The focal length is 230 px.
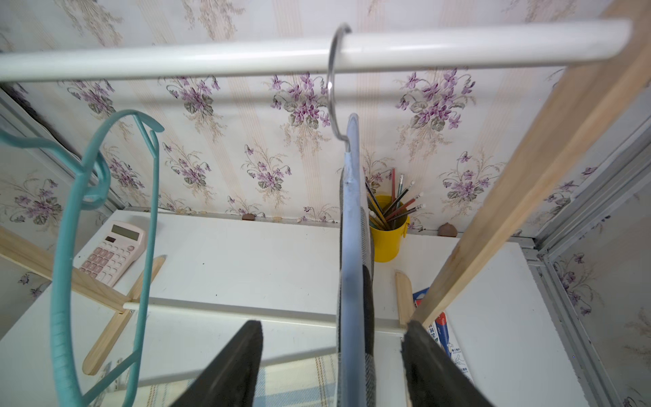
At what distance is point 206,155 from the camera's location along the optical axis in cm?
54.2

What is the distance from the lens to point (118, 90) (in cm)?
46.0

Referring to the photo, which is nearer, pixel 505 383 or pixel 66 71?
pixel 66 71

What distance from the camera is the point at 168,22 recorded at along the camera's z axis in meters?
0.36

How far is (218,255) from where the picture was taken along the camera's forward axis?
562 millimetres

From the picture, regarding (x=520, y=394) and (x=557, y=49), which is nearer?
(x=557, y=49)

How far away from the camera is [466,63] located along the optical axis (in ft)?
0.33

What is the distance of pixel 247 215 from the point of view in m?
0.65

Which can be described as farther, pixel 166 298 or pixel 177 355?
pixel 166 298

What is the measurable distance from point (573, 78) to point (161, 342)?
639 mm

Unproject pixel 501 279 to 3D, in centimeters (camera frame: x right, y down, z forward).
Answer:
(36.5, 15.1, 47.8)

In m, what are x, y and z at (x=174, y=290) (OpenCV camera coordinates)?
(-0.345, 0.184, 0.513)

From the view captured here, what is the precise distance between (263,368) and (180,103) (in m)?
0.50

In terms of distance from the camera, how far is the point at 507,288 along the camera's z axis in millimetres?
467

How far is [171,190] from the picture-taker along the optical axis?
2.108 feet

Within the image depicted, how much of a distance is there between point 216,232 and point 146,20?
1.385 ft

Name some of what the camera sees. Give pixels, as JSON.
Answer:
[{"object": "teal hanger", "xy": [56, 317]}, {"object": "pale blue hanger", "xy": [352, 247]}]

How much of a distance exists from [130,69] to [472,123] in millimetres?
456
